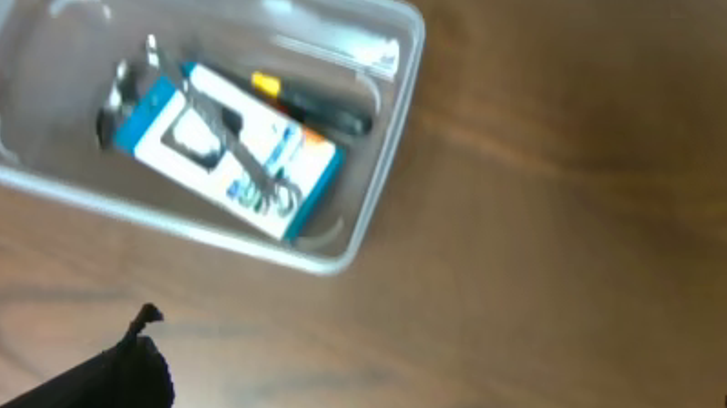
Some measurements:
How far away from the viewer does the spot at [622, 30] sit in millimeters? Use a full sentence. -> In camera coordinates, the spot at [622, 30] has a depth of 491 millimeters.
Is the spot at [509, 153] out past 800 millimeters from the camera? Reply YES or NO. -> NO
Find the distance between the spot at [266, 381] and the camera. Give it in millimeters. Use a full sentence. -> The range from the camera to the spot at [266, 381] is 446 millimeters.
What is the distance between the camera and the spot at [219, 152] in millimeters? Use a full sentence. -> The estimated depth of the spot at [219, 152] from the camera is 435 millimeters.
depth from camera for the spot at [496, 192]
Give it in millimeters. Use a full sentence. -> The scene depth at the spot at [496, 192] is 467 millimeters.
